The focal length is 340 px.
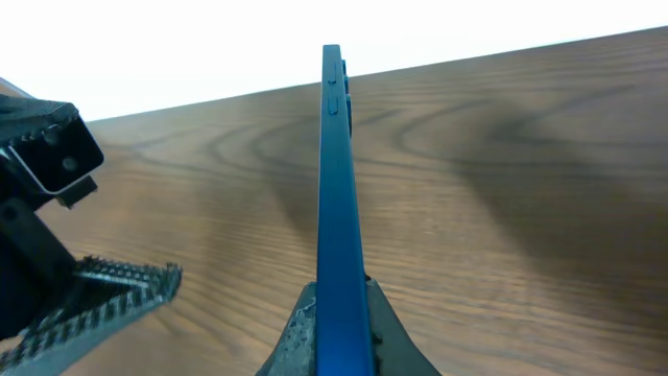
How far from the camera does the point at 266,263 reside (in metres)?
0.362

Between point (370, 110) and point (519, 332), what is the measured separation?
0.271m

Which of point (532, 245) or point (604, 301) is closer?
point (604, 301)

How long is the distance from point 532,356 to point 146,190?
1.742 ft

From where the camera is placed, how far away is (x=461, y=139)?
0.335 m

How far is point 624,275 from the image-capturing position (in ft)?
0.754

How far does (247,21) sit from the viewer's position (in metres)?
0.403

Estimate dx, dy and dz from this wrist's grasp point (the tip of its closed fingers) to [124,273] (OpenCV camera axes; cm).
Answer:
(-11.1, 1.2, 8.7)

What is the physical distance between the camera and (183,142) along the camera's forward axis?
0.549m

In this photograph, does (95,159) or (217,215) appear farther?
(217,215)

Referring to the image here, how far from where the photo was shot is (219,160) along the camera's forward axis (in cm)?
48.3

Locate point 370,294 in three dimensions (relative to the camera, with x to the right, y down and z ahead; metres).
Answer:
(0.009, 0.025, 0.078)

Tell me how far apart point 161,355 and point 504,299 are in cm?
34.7

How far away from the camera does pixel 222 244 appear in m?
0.402

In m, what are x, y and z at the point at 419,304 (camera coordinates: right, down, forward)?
(0.072, 0.097, 0.278)

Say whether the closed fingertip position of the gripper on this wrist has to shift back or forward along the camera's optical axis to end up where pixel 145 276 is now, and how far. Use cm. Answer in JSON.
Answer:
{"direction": "forward", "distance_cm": 8.2}

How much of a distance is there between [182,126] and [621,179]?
580mm

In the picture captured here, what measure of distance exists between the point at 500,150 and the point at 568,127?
58 mm

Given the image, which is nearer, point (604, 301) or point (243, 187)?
point (604, 301)

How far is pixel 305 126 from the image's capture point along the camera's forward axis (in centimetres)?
44.0

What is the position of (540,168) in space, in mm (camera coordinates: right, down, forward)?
(179, -15, 289)

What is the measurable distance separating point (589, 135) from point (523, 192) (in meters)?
0.075

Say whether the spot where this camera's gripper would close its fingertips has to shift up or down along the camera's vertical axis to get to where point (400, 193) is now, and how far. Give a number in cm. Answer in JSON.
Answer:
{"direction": "up", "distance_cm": 2.8}

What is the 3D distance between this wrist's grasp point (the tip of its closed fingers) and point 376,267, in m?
0.221

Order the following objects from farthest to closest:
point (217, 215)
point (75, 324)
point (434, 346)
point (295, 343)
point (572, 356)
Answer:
point (217, 215) → point (434, 346) → point (572, 356) → point (75, 324) → point (295, 343)

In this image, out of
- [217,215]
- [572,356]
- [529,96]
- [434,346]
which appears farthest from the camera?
[217,215]

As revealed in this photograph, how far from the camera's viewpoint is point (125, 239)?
1.604 ft
